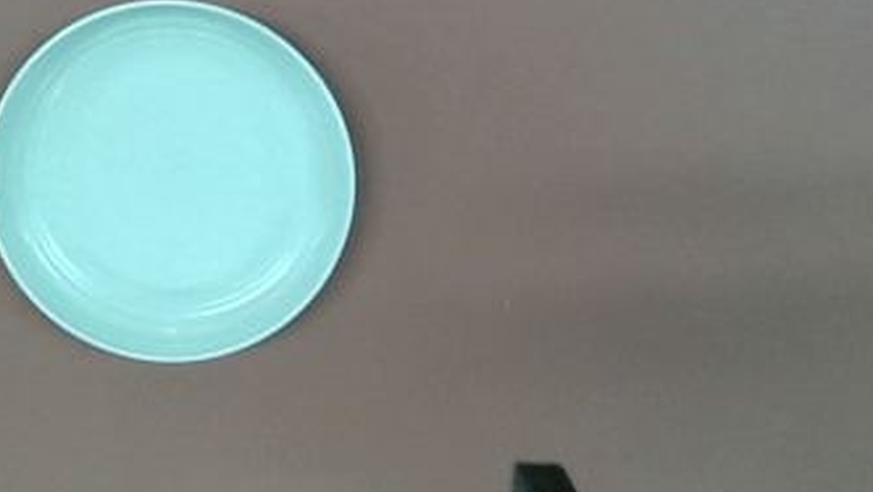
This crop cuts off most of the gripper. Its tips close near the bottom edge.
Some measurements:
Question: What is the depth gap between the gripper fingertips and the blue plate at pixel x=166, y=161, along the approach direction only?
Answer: 0.402 m

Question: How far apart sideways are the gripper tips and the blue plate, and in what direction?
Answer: left 0.052 m

